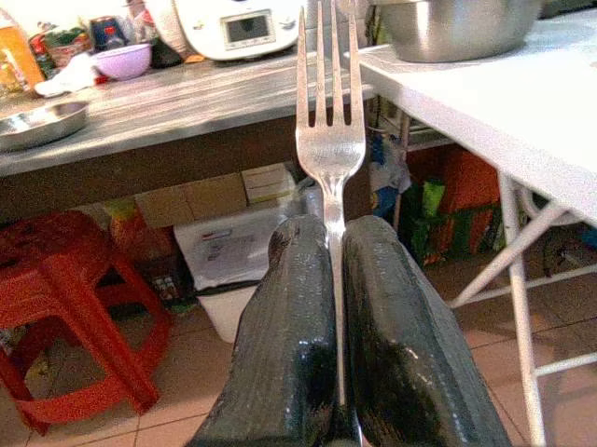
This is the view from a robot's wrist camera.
Prompt: What's the distance from my viewpoint to the fork at x=328, y=140?
[1] 12.1 centimetres [2] 37.5 centimetres [3] 21.3 centimetres [4] 66.0 centimetres
Response: 1

Prompt: what is distance of the point at x=399, y=24 to the camera
[1] 100.9 centimetres [2] 173.2 centimetres [3] 58.8 centimetres
Response: 3

Prompt: Which is nearer to us in this shot, the point at x=444, y=243 or the point at x=107, y=354?
[1] the point at x=444, y=243 [2] the point at x=107, y=354
Response: 2

Prompt: At what distance from the camera does the point at x=189, y=50 appear?
[1] 48.5 centimetres [2] 102.3 centimetres [3] 215.6 centimetres
Response: 2

Prompt: Camera-to-point at x=195, y=153 range?
[1] 53.2 centimetres [2] 108.2 centimetres
Response: 1

Prompt: What distance is the point at x=76, y=418 from the camera at?
[1] 141.6 centimetres [2] 88.3 centimetres
Response: 2

